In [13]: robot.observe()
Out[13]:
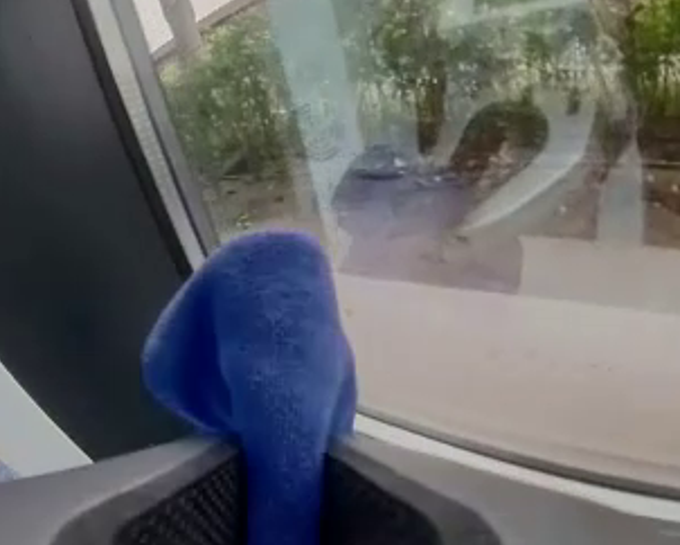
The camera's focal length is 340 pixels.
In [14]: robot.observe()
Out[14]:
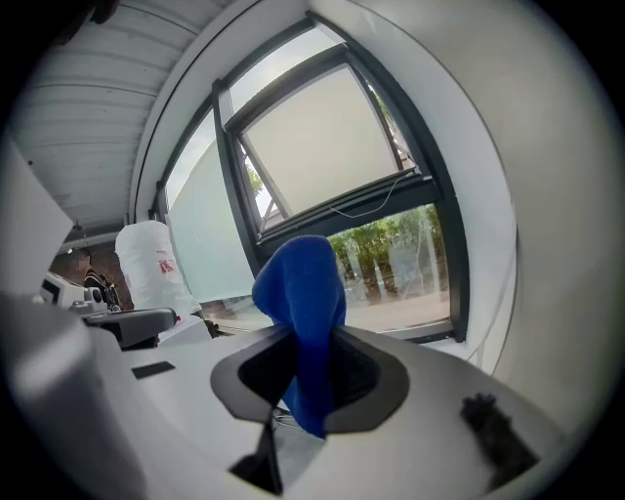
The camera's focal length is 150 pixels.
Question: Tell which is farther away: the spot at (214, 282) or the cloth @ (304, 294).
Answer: The spot at (214, 282).

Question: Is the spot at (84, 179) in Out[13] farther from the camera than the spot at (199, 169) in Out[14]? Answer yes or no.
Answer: No.

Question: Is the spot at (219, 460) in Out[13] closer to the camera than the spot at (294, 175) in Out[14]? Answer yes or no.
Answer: Yes.

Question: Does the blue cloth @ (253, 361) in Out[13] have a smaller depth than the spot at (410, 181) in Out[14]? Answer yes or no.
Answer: Yes.

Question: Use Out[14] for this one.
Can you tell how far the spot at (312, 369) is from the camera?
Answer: 3.3 inches.

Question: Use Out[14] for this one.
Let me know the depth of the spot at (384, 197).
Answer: 19.5 inches.

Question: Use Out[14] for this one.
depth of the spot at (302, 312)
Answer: 3.6 inches.

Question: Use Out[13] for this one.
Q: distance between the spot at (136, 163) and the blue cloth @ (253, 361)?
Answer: 5.4 inches.

